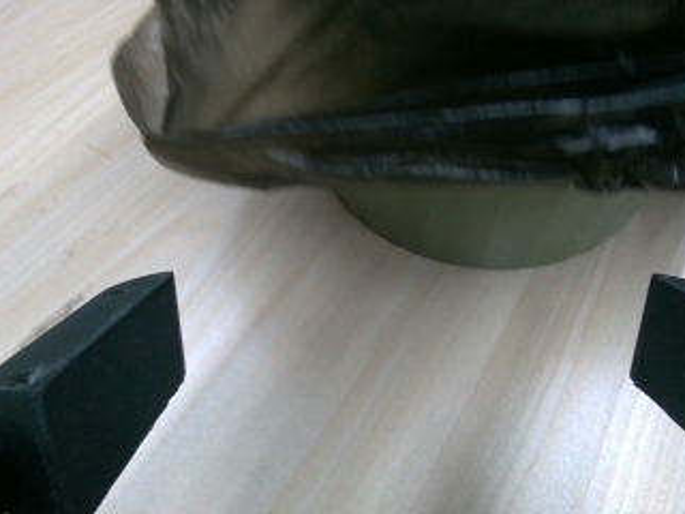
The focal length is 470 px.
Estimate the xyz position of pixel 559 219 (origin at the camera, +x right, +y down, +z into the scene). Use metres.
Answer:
(0.079, -0.014, 0.165)

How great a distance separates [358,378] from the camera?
176 mm

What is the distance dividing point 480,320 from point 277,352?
0.269 ft

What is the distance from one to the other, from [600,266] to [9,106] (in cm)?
33.0

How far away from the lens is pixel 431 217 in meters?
0.176

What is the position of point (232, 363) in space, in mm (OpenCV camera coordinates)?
(-43, 41, 183)

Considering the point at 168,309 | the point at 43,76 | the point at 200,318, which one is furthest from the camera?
the point at 43,76

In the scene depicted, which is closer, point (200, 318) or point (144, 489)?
point (144, 489)

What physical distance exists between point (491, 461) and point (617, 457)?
0.043 meters

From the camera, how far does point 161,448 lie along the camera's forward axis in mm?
168

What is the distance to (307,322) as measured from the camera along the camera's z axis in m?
0.190

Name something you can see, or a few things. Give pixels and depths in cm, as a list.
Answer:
- round bin [480,230]: 17.2 cm

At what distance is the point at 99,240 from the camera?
221 millimetres

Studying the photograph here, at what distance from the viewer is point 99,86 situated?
0.284m

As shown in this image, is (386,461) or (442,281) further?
(442,281)

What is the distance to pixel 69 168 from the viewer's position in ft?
0.815

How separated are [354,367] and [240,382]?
0.044 meters

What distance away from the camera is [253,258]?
209 mm
